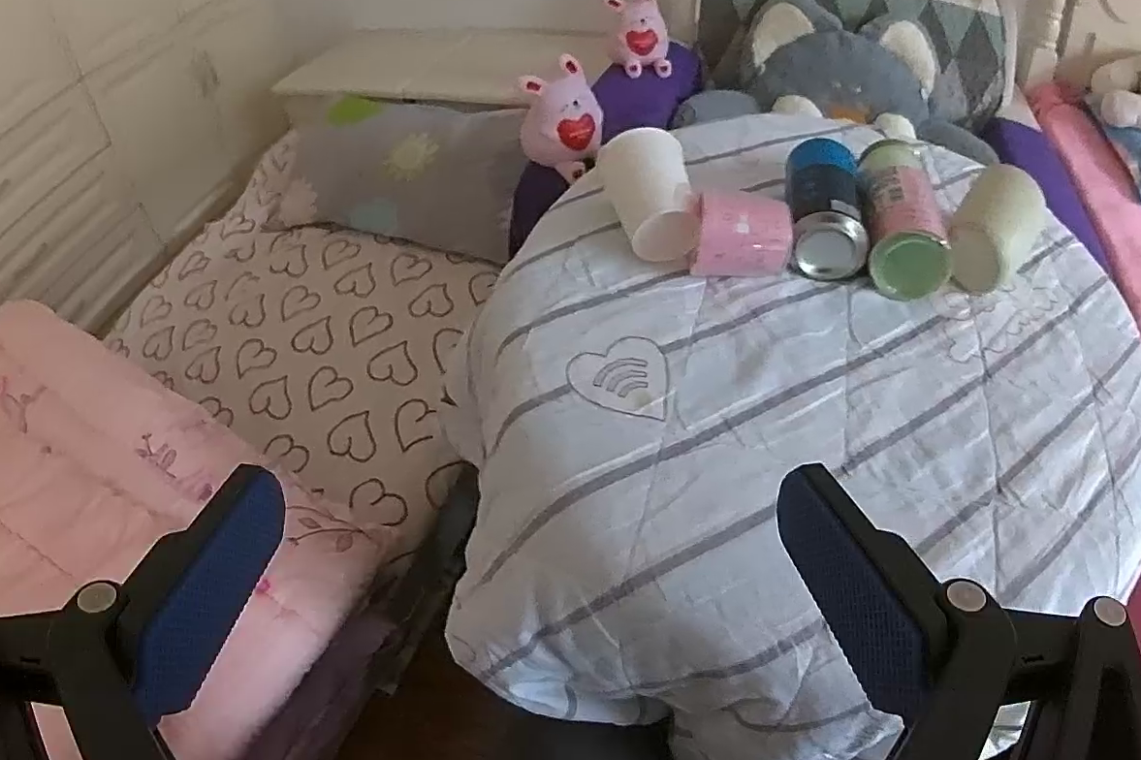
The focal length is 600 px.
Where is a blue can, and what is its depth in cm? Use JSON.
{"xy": [822, 169], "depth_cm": 40.6}
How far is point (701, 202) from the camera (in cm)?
39.7
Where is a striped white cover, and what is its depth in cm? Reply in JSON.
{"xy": [628, 585], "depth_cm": 27.9}
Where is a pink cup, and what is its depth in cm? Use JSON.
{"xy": [746, 235], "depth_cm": 38.1}
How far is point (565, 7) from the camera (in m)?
1.416
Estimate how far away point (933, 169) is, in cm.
49.4
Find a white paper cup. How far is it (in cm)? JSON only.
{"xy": [649, 195], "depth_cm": 41.1}
